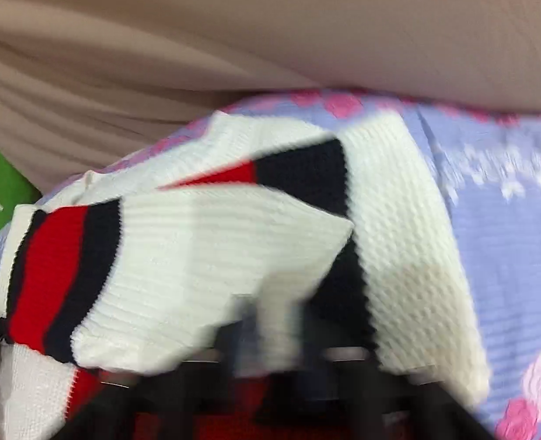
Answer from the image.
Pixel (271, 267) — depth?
12.7 centimetres
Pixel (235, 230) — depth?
14.0 centimetres
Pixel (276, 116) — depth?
22.7 centimetres
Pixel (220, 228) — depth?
14.3 centimetres
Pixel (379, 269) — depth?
11.1 centimetres
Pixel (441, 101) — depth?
19.9 centimetres
